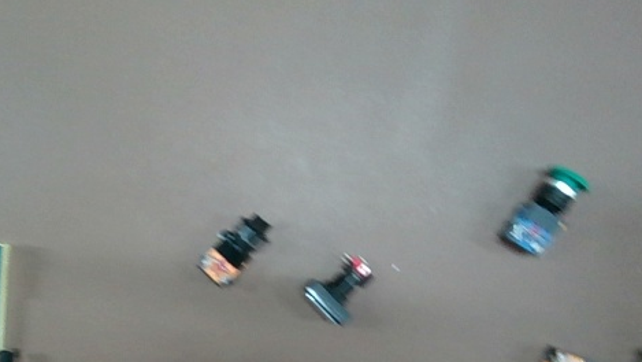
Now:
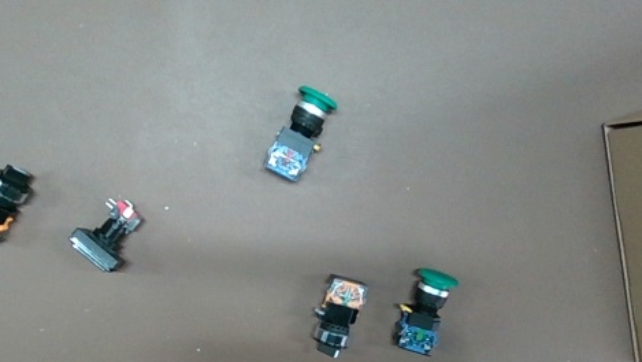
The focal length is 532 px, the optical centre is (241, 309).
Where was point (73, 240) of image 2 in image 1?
[310, 291]
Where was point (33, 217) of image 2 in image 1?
[265, 263]
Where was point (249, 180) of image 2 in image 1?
[481, 248]
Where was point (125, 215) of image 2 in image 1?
[358, 271]
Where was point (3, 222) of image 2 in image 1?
[238, 266]
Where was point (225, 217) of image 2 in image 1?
[452, 281]
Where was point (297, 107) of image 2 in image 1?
[548, 185]
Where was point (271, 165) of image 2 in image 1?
[513, 237]
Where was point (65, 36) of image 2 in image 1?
[323, 100]
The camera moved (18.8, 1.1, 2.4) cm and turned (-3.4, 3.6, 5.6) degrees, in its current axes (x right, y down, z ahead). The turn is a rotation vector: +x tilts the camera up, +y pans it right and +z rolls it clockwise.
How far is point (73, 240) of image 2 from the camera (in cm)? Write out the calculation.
Same point in image 1: (310, 291)
Lens distortion: small
With the camera's turn undone = (310, 291) rotated by (3.4, -3.6, -5.6) degrees = (273, 255)
Shift in x = 273 - 73 = 200 px
Pixels from centre = 273 - 241 = 32 px
Depth = (focal length * move right - pixels from centre * move ahead) / shift = (532 * 18.8 - 32 * 2.4) / 200 = (10001.6 - 76.8) / 200 = 9924.8 / 200 = 49.6 cm
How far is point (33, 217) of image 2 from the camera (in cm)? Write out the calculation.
Same point in image 1: (265, 263)
Lens distortion: small
With the camera's turn undone = (265, 263) rotated by (3.4, -3.6, -5.6) degrees = (225, 231)
Shift in x = 225 - 33 = 192 px
Pixels from centre = 225 - 241 = -16 px
Depth = (focal length * move right - pixels from centre * move ahead) / shift = (532 * 18.8 - (-16) * 2.4) / 192 = (10001.6 - (-38.4)) / 192 = 10040 / 192 = 52.3 cm
